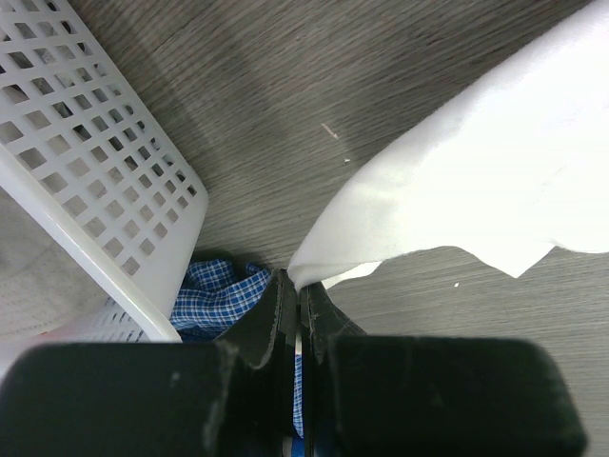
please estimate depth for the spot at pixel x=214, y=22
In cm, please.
17.3
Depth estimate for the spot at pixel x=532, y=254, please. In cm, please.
18.4
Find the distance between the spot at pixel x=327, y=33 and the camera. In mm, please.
161
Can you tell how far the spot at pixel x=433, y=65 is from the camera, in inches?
6.1
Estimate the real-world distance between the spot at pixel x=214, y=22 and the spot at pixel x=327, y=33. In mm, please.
55
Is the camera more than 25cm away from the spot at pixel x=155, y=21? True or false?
False
